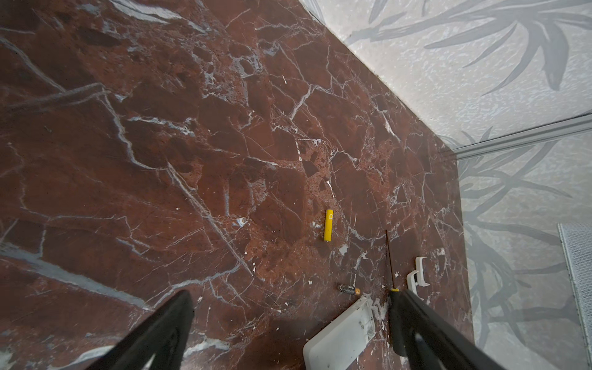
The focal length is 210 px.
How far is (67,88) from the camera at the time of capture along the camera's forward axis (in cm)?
16.7

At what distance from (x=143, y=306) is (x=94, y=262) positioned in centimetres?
5.0

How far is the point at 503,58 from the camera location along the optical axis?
446 millimetres

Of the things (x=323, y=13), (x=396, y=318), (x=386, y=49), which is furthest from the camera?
(x=386, y=49)

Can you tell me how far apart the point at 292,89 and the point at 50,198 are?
279 millimetres

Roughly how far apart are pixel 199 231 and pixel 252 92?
0.173 meters

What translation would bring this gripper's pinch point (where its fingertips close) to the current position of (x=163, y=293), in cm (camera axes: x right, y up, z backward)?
(-11.5, -3.9, -8.9)

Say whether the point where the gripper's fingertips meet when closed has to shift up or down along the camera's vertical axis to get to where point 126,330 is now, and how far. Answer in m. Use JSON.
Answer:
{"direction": "down", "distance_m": 0.059}

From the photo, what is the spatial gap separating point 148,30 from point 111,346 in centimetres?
26.6

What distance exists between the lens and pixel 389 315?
36.5cm

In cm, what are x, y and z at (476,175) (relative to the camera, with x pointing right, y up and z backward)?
(62.8, 2.8, -71.6)

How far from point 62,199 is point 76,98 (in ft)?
0.254

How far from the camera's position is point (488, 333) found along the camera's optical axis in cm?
59.8

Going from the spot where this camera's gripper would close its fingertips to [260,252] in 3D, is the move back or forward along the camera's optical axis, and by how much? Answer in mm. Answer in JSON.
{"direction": "forward", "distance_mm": 149}

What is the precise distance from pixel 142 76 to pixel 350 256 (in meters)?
0.340

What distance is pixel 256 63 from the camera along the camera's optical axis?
28.2cm

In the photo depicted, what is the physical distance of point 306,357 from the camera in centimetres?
24.8

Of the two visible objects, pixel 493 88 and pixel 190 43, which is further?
pixel 493 88

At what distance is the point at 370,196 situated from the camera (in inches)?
15.33

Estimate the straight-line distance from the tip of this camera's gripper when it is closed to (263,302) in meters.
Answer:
0.164

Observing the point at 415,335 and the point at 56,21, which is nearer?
the point at 415,335

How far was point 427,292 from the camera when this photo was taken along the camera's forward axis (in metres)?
0.462

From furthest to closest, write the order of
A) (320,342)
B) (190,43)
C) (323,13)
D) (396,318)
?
(323,13) > (396,318) > (320,342) > (190,43)

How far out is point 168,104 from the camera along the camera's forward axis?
21.0 centimetres

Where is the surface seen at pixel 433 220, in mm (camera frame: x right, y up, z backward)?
(360, -88, -539)

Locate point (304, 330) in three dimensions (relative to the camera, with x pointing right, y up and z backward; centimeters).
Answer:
(1.3, -17.2, -26.3)

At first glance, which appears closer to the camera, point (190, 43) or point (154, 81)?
point (154, 81)
